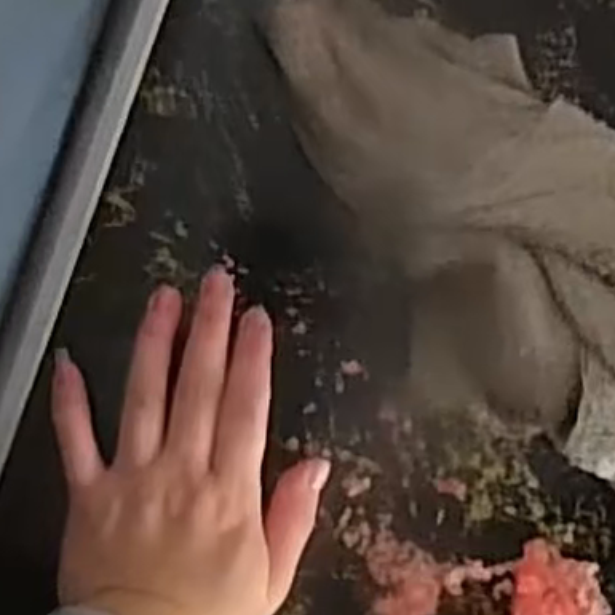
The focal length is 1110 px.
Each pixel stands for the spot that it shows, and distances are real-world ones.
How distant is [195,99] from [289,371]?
0.392 ft

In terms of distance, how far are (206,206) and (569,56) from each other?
0.164 meters

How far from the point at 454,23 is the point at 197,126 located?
4.51 inches

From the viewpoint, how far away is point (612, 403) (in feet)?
1.396

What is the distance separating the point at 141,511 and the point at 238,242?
0.119 metres

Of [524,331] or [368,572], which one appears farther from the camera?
[368,572]

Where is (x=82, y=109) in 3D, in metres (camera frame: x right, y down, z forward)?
(-0.093, -0.082, 0.458)

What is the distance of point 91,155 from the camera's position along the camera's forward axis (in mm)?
458

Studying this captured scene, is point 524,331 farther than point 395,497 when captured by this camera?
No

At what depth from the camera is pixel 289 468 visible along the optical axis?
46.5 centimetres

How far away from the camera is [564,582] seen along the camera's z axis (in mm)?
477

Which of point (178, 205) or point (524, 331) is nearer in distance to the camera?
point (524, 331)

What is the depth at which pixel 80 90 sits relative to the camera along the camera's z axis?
457mm

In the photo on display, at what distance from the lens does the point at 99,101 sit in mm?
457

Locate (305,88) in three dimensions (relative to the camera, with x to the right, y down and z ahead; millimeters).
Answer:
(-1, -86, 441)

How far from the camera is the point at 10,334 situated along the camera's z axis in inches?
18.21

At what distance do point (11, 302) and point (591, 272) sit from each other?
234 mm

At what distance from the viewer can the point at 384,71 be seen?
1.457ft

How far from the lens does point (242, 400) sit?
0.449m

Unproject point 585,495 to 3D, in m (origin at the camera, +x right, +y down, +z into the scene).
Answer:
(0.119, 0.081, 0.483)

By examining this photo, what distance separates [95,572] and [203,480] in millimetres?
58
